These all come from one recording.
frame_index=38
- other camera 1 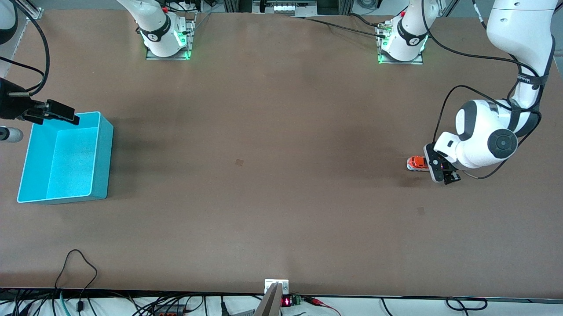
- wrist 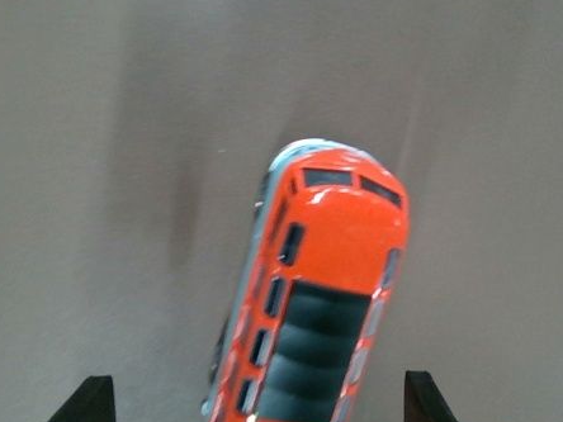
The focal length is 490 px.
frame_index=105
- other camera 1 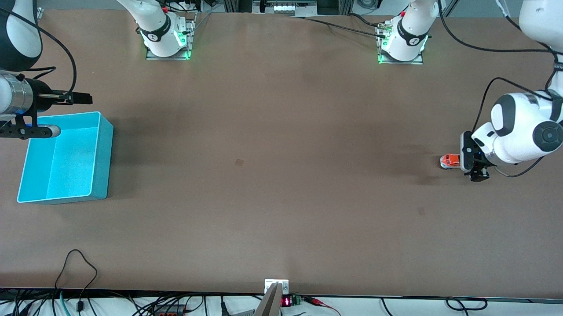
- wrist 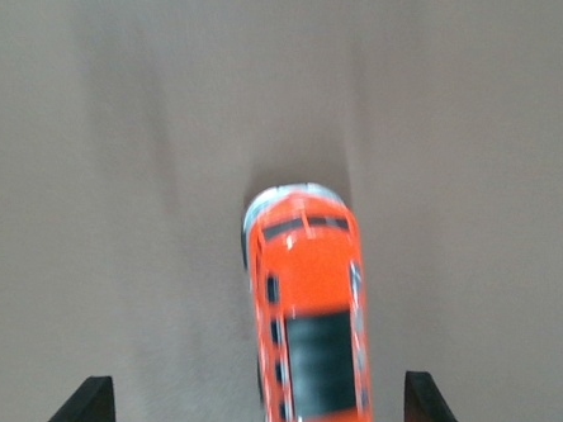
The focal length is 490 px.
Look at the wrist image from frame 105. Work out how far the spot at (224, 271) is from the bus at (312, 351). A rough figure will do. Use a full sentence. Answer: The spot at (224, 271) and the bus at (312, 351) sit about 70 millimetres from each other.
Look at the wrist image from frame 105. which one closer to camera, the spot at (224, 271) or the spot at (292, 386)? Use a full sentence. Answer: The spot at (224, 271) and the spot at (292, 386) differ in depth, and the closer of them is the spot at (292, 386).
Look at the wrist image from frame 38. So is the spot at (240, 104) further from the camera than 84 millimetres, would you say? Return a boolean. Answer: true
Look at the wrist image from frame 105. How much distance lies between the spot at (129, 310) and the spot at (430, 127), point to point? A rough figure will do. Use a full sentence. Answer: Between the spot at (129, 310) and the spot at (430, 127), the distance is 177 millimetres.
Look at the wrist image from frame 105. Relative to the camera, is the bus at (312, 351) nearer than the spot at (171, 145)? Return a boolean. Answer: true
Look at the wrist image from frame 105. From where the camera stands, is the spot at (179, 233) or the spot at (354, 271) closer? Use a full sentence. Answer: Of the spot at (179, 233) and the spot at (354, 271), nearest the camera position is the spot at (354, 271).
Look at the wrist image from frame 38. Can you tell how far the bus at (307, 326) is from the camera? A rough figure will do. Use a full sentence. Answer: Relative to the camera, the bus at (307, 326) sits at a depth of 159 millimetres.
